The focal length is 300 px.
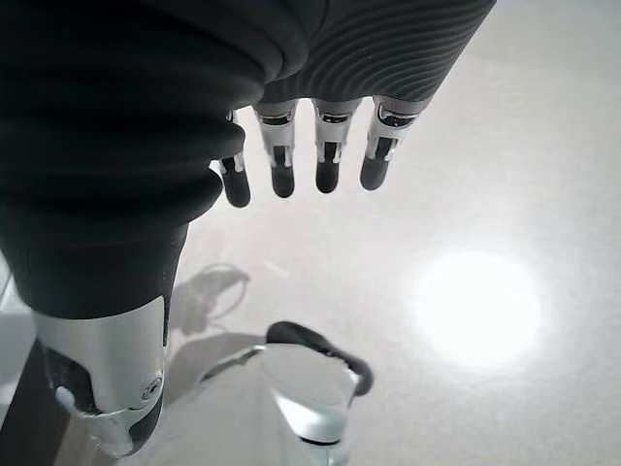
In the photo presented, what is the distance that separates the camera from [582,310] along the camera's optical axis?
1.467 ft

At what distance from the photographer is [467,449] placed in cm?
46.1

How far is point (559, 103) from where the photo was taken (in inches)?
19.12

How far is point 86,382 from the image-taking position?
74 mm

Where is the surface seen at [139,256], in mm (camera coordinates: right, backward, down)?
(-36, -65, 5)

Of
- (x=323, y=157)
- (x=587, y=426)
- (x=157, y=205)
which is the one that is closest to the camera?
(x=157, y=205)

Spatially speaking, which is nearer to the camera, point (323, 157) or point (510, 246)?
point (323, 157)

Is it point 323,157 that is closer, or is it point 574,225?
point 323,157

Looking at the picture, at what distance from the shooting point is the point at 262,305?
556mm

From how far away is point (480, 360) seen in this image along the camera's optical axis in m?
0.467

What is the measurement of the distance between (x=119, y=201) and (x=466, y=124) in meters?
0.583

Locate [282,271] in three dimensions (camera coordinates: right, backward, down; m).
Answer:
(-0.044, -0.556, 0.068)

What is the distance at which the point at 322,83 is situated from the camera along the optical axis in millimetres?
89

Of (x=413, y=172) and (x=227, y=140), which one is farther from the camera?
(x=413, y=172)

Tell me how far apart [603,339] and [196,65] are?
0.625 m

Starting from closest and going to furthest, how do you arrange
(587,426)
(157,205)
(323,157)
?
(157,205)
(323,157)
(587,426)

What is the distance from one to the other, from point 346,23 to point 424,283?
48.9 cm

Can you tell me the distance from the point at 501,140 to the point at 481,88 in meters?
0.098

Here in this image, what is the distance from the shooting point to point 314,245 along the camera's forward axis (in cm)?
55.0

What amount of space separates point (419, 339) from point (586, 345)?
0.774 feet

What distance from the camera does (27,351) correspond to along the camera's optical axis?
470 mm

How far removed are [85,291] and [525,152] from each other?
608 mm

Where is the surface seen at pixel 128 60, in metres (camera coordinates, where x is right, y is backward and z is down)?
(-0.027, -0.046, -0.027)
